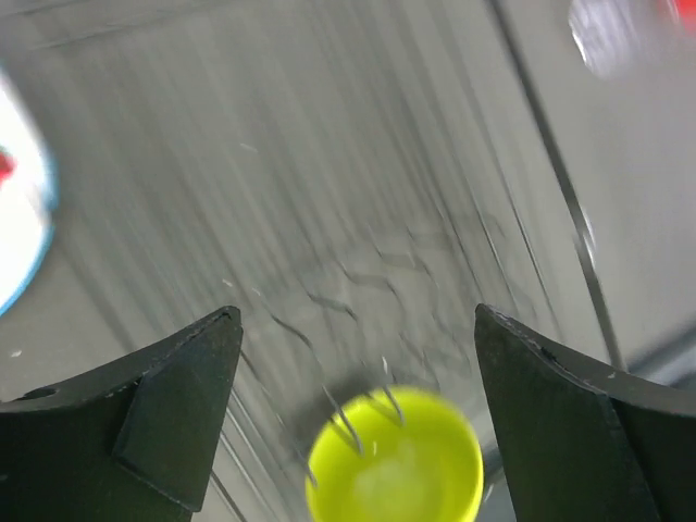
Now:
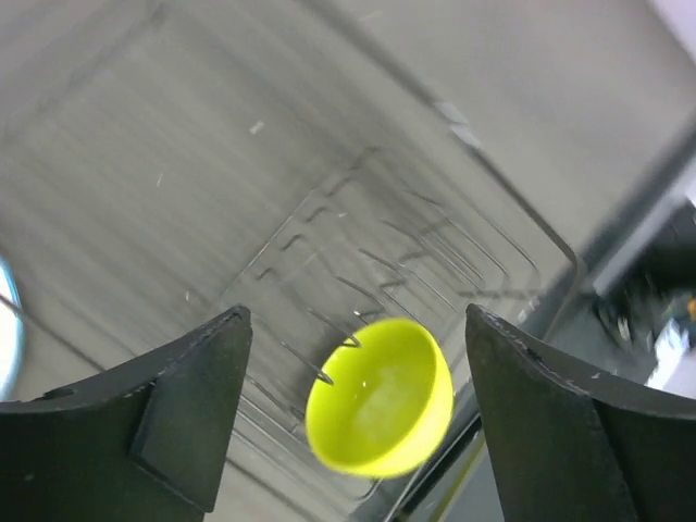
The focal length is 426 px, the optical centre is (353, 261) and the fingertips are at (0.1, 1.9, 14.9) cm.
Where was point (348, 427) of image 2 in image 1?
[347, 490]
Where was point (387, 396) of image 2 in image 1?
[402, 475]
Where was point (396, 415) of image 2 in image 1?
[407, 506]
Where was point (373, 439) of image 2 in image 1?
[375, 519]
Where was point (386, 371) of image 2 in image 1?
[407, 445]
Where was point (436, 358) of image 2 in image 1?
[476, 466]
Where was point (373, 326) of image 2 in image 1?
[402, 388]
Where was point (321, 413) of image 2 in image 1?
[319, 459]
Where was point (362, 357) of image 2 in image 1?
[384, 418]
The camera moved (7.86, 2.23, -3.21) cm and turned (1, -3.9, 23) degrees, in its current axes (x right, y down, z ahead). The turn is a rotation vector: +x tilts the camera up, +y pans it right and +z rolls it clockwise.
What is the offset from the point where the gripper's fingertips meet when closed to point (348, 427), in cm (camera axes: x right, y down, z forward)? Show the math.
Same point in image 1: (347, 490)
Lens distortion: small
Corrected for the turn = (347, 490) rotated by (-1, 3.9, -23) degrees = (469, 480)
Parallax in x = 469 - 348 = 121 px
Pixels from centre = 469 - 353 = 116 px
Depth = (focal length * move right - pixels from centre * move ahead) / parallax = (426 * 7.86 - 116 * (-3.21)) / 121 = (3348.36 - (-372.36)) / 121 = 3720.72 / 121 = 30.7 cm
Right of the camera = (x - centre x) * depth / focal length = (348 - 353) * 30.7 / 426 = -0.4 cm
Down from the camera = (y - centre y) * depth / focal length = (427 - 261) * 30.7 / 426 = 12.0 cm
Offset = (right, down, depth) - fingertips = (-0.4, 12.0, 30.7) - (0.1, 1.9, 14.9) = (-0.5, 10.1, 15.8) cm
If I closed now, would that point be between the fingertips? no
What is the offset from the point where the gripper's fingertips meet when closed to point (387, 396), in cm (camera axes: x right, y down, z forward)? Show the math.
Same point in image 1: (402, 475)
Lens distortion: small
Corrected for the turn = (402, 475) rotated by (-1, 3.9, -23) degrees = (515, 445)
Parallax in x = 515 - 387 = 128 px
Pixels from centre = 515 - 353 = 162 px
Depth = (focal length * move right - pixels from centre * move ahead) / parallax = (426 * 7.86 - 162 * (-3.21)) / 128 = (3348.36 - (-520.02)) / 128 = 3868.38 / 128 = 30.2 cm
Right of the camera = (x - centre x) * depth / focal length = (387 - 353) * 30.2 / 426 = 2.4 cm
Down from the camera = (y - centre y) * depth / focal length = (396 - 261) * 30.2 / 426 = 9.6 cm
Offset = (right, down, depth) - fingertips = (2.4, 9.6, 30.2) - (0.1, 1.9, 14.9) = (2.3, 7.7, 15.3) cm
If I closed now, would that point be between the fingertips? no
